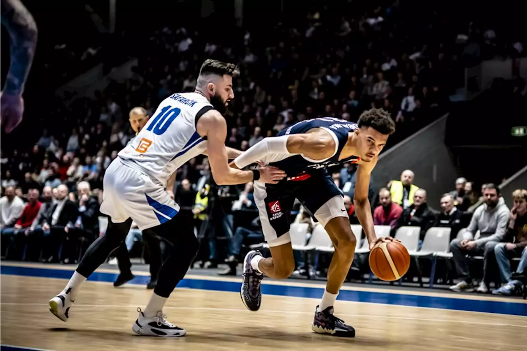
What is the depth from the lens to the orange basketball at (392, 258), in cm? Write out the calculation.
Edge pixels: (368, 260), (410, 260)
Actual span across the view: about 26.7 cm
Apparent span = 410 - 368 = 42 px
Focal length: about 720 px
Distance from the camera = focal length * actual span / apparent span = 720 * 26.7 / 42 = 457.7 cm
